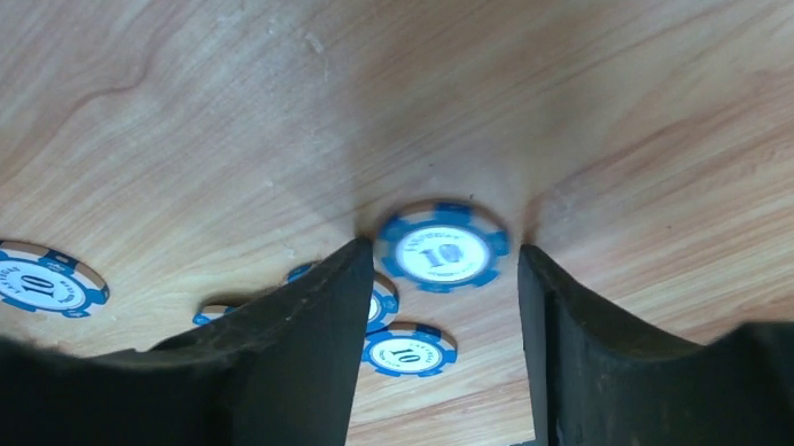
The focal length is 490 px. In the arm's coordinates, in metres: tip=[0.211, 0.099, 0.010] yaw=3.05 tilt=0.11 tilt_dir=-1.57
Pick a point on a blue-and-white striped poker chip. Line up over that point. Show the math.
Blue-and-white striped poker chip: pixel (33, 278)
Going straight down, the gripper lands at: (443, 249)
Offset right in the image ≈ -0.132 m
Offset up in the image ≈ -0.012 m
Image right, in the arm's axes = (cos(yaw), sin(yaw)) = (cos(3.05), sin(3.05)) = (-0.996, 0.091)
Image up, in the arm's axes = (-sin(yaw), cos(yaw)) = (-0.091, -0.996)
Move = offset right × image right + offset up × image up = -0.132 × (-0.996, 0.091) + (-0.012) × (-0.091, -0.996) = (0.133, 0.000) m
Target = tip + move = (0.211, 0.099) + (0.133, 0.000) = (0.344, 0.099) m
Distance to move = √(0.133² + 0.000²) = 0.133 m
Lined up already (within 0.02 m)? 0.133 ≥ 0.02, so no
